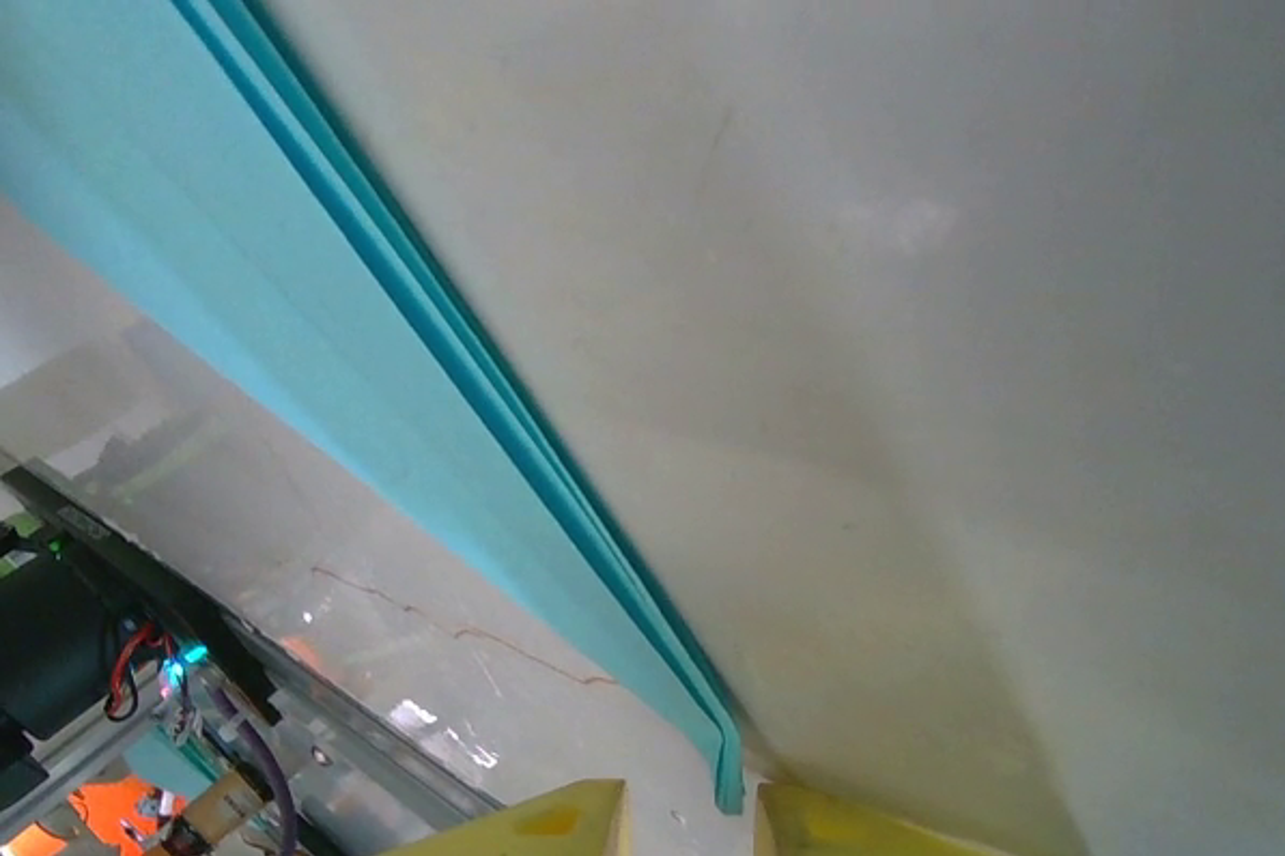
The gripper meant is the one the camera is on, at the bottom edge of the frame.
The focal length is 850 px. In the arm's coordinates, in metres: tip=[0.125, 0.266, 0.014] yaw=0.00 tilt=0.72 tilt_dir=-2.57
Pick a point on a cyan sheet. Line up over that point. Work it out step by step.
Cyan sheet: at (179, 155)
Spot straight below the gripper: (718, 789)
Offset right in the image: about -0.065 m
Offset up in the image: about 0.056 m
Image right, in the arm's axes = (cos(yaw), sin(yaw)) = (cos(0.00), sin(0.00)) = (1.000, 0.000)
Image up, in the arm's axes = (-sin(yaw), cos(yaw)) = (0.000, 1.000)
Move = offset right * image right + offset up * image up = -0.065 * (1.000, 0.000) + 0.056 * (0.000, 1.000) = (-0.065, 0.056) m
Target = tip + move = (0.125, 0.266) + (-0.065, 0.056) = (0.060, 0.322) m
Length of the move = sqrt((-0.065)^2 + 0.056^2) = 0.086 m
Already lined up (within 0.02 m)? 0.086 >= 0.02, so no
